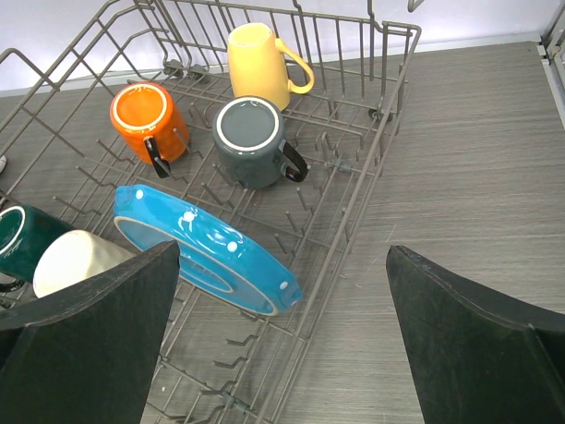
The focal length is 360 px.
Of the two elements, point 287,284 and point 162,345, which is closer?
point 287,284

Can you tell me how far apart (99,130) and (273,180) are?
1.221ft

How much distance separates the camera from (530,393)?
63 millimetres

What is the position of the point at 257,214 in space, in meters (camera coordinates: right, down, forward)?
(-0.035, 0.004, 0.497)

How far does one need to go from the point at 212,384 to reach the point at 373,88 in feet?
1.536

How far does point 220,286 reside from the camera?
1.171 ft

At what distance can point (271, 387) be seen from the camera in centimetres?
40.9

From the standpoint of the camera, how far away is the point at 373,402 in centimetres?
38.5

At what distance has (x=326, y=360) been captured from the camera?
0.411 m

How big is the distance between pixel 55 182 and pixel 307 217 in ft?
1.441

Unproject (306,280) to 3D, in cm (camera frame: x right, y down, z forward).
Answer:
(2.9, 8.4, 44.8)

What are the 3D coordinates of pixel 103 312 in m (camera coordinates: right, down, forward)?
(-0.045, 0.025, 0.092)

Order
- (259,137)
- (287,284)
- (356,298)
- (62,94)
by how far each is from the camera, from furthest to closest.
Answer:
1. (62,94)
2. (356,298)
3. (259,137)
4. (287,284)

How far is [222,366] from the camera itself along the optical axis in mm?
425

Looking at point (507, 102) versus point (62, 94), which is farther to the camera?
point (62, 94)

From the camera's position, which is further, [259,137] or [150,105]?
[150,105]

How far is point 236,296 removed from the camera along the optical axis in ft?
1.161

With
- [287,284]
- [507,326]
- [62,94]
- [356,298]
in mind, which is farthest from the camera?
[62,94]

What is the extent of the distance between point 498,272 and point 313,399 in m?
0.256

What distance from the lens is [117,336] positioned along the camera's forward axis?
9.9 centimetres

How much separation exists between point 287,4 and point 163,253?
0.534m

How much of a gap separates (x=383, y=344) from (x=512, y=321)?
368 millimetres

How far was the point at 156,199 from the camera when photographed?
26.9 centimetres
